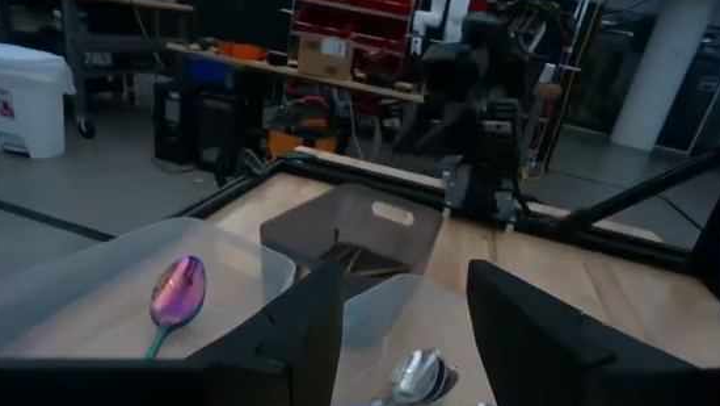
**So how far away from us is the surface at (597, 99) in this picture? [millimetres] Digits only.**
5387

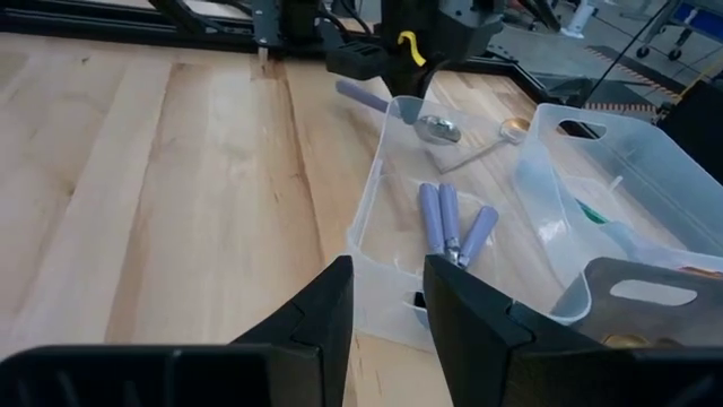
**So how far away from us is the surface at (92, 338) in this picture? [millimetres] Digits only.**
210

